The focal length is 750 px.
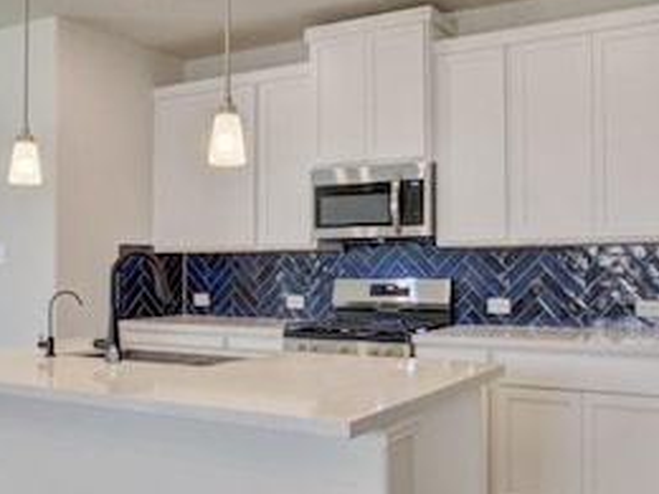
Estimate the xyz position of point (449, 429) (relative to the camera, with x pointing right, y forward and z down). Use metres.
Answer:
(0.35, 2.19, 0.54)

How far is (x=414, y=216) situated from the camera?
3.98 metres

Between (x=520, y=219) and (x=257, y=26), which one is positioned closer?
(x=520, y=219)

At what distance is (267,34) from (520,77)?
1.76 meters

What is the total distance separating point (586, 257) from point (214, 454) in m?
2.51

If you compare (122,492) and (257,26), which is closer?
(122,492)

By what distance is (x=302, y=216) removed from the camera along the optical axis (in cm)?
447

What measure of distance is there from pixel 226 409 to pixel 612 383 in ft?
6.91

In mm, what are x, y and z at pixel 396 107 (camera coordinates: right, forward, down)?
(361, 4044, -742)

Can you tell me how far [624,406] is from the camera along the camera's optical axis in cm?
320

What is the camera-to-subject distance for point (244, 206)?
15.3 ft

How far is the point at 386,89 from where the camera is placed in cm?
408

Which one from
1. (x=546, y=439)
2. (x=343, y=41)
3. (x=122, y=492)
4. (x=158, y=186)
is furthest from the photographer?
(x=158, y=186)

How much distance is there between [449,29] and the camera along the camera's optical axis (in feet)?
13.8

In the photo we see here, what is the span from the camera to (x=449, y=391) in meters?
2.02

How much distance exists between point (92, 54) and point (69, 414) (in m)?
2.96

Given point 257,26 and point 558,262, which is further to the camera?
point 257,26

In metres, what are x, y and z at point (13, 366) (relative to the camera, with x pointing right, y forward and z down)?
(-1.03, 2.48, 0.39)

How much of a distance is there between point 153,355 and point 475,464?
4.13 ft

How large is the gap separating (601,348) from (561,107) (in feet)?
3.95

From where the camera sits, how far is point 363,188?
13.6 ft

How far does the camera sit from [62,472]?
91.4 inches

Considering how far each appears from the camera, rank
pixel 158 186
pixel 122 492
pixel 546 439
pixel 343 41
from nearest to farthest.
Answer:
1. pixel 122 492
2. pixel 546 439
3. pixel 343 41
4. pixel 158 186
